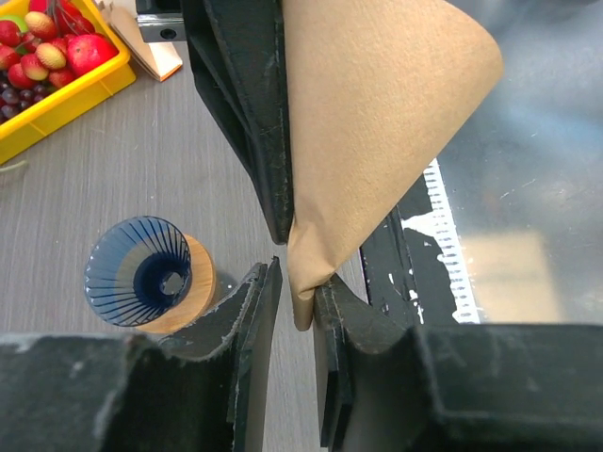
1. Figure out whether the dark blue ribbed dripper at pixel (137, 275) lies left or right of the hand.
left
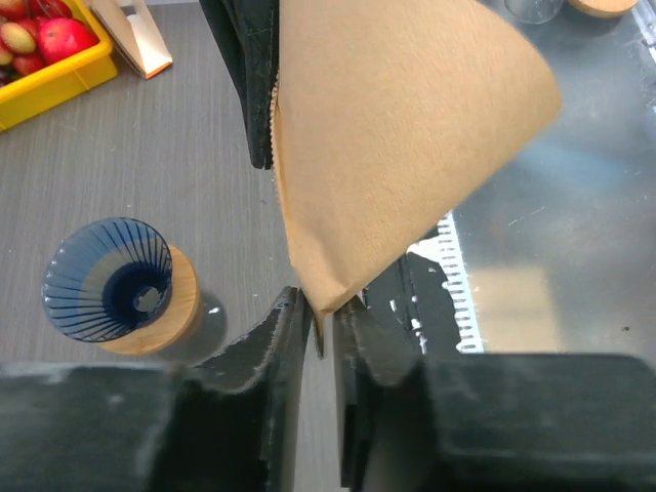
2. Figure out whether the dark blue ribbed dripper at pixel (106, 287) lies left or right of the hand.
left
